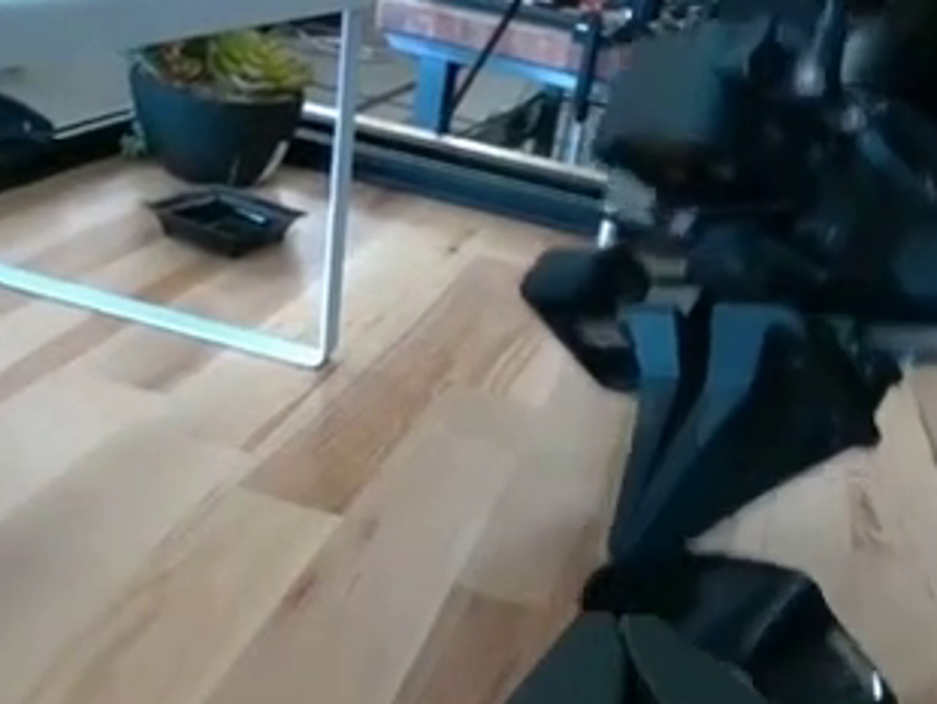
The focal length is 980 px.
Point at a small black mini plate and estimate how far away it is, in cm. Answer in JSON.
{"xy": [222, 219], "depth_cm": 53.7}
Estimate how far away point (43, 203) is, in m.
0.534
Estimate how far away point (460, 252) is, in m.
0.598
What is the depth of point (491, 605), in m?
0.313
